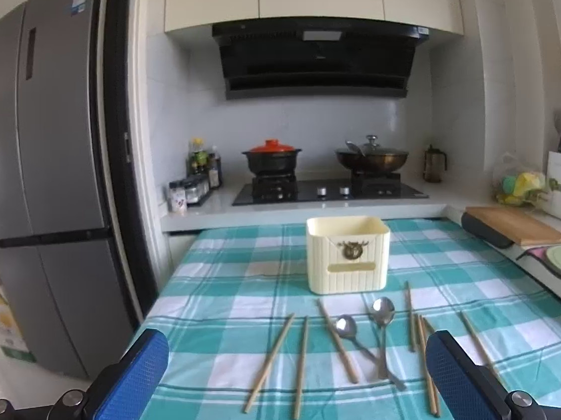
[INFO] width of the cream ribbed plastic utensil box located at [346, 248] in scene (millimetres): 161
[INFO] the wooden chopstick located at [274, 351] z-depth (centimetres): 45.4
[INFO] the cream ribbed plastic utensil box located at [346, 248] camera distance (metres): 0.579
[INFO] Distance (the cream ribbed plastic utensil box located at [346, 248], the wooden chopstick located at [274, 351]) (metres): 0.239
